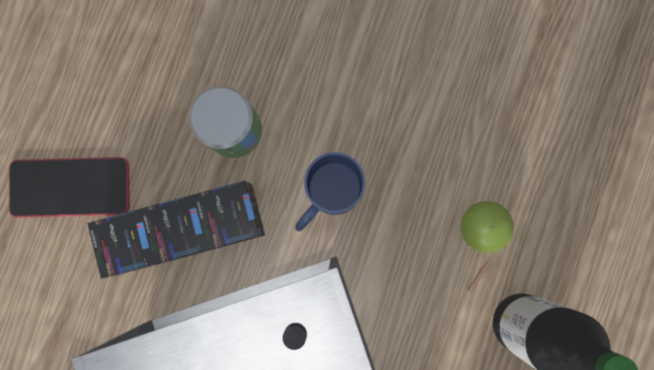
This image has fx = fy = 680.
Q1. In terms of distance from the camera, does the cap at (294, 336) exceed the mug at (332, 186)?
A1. No

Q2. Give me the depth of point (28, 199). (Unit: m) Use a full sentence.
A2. Point (28, 199) appears at a camera distance of 0.876 metres.

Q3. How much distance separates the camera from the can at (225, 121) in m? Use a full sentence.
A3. The can at (225, 121) appears at a camera distance of 0.776 metres.

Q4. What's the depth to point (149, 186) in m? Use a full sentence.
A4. The distance from the camera to point (149, 186) is 0.883 metres.

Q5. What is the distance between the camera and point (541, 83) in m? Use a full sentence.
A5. Relative to the camera, point (541, 83) sits at a depth of 0.884 metres.

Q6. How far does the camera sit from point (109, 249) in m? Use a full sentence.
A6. The distance between the lens and point (109, 249) is 0.809 metres.

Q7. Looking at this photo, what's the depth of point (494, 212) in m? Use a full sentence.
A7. The camera is separated from point (494, 212) by 0.819 metres.

